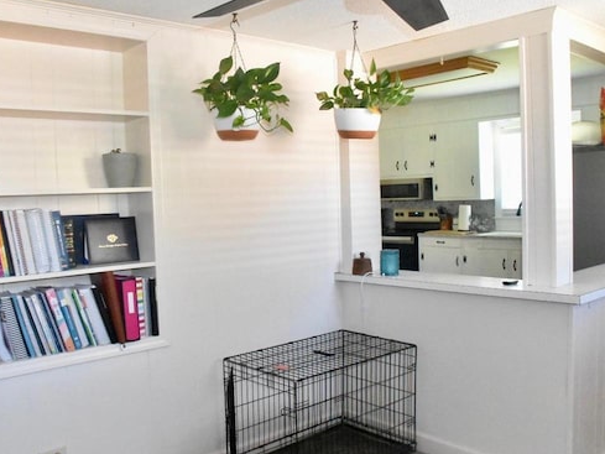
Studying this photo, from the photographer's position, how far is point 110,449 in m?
2.75

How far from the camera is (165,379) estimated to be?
293 centimetres

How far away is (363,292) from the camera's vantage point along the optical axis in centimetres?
357

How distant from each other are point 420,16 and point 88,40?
150 centimetres

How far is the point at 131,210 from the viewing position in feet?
9.84

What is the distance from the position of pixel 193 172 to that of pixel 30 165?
733mm

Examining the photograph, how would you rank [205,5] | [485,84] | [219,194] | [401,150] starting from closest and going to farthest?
[205,5]
[219,194]
[485,84]
[401,150]

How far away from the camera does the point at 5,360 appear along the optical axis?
2.52 meters

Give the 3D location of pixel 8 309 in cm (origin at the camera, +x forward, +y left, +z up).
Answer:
(251, 120, -34)

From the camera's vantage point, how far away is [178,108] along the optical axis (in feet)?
9.76

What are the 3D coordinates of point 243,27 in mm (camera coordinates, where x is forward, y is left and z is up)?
(3037, 292, 980)

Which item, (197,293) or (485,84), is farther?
(485,84)

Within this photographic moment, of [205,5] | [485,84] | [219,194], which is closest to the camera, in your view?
[205,5]

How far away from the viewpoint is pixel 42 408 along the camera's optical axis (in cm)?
257

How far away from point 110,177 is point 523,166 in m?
1.96

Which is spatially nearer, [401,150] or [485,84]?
[485,84]

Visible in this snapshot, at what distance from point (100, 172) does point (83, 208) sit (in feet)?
0.63

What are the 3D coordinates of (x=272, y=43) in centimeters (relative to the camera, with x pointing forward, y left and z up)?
(331, 16, 98)

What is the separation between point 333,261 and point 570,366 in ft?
4.79

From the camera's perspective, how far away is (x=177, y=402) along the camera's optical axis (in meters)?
2.98

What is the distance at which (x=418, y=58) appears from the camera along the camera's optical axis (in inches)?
132

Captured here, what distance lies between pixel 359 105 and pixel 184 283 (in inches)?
48.8

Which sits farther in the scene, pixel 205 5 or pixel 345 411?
pixel 345 411
